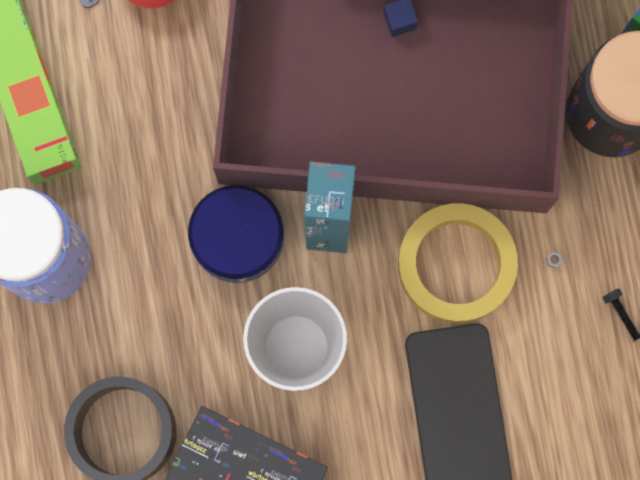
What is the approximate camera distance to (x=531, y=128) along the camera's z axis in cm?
143.1

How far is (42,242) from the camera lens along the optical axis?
1.267m

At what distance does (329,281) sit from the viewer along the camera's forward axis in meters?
1.412

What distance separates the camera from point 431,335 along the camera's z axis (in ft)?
4.581

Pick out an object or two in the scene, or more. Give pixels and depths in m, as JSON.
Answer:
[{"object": "box", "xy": [328, 206], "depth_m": 1.241}]

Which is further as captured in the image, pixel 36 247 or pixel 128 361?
pixel 128 361

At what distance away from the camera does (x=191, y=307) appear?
140.9 cm

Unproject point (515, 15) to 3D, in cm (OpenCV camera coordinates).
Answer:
(18.1, -20.8, 144.7)

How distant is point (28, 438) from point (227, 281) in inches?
8.87

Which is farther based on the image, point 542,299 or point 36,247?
point 542,299

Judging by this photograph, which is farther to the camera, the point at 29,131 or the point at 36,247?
the point at 29,131

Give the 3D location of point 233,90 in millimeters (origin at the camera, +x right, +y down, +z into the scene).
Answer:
(-80, -137, 1436)

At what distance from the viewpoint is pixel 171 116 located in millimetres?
1436

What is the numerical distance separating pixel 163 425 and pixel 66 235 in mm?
189

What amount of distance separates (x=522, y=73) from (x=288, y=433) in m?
0.393

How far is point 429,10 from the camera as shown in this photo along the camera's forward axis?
1448 mm

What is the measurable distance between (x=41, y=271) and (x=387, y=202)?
0.332 meters

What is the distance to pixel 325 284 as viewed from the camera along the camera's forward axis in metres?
1.412
